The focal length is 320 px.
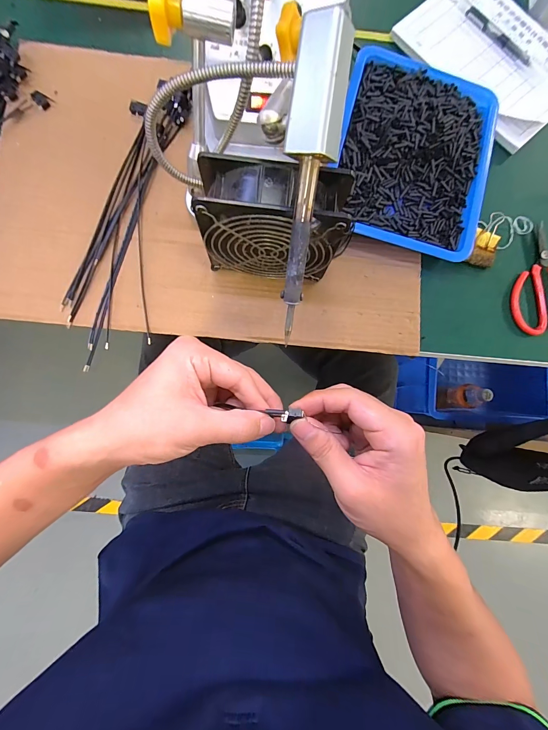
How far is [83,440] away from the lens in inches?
8.10

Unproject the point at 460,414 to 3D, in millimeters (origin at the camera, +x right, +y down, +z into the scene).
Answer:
(571, 152, 966)

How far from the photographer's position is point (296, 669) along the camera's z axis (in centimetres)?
26.2

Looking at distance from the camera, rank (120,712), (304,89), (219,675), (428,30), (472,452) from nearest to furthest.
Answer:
(304,89) < (120,712) < (219,675) < (428,30) < (472,452)

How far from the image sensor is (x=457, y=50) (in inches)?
15.30

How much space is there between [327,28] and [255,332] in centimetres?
22.5

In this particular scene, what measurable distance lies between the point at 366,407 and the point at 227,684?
0.784 ft

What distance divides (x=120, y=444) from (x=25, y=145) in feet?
1.23

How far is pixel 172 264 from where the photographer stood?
344mm

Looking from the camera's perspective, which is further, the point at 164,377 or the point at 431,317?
the point at 431,317

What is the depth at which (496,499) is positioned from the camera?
1.22 m

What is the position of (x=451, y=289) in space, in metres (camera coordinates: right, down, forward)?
(0.211, -0.090, 0.376)

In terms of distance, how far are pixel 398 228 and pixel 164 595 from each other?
0.44m

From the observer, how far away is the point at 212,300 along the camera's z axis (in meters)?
0.34

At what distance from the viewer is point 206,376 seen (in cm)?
22.6

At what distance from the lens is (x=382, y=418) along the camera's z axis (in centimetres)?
21.7

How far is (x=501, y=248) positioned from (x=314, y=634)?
1.478 ft

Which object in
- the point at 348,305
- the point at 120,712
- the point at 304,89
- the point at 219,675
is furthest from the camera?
the point at 348,305

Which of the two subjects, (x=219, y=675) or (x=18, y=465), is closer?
(x=18, y=465)

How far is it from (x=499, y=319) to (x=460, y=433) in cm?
41.3

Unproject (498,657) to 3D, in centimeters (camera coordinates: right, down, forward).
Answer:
(19.6, 25.5, 27.5)

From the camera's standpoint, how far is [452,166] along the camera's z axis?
13.98 inches
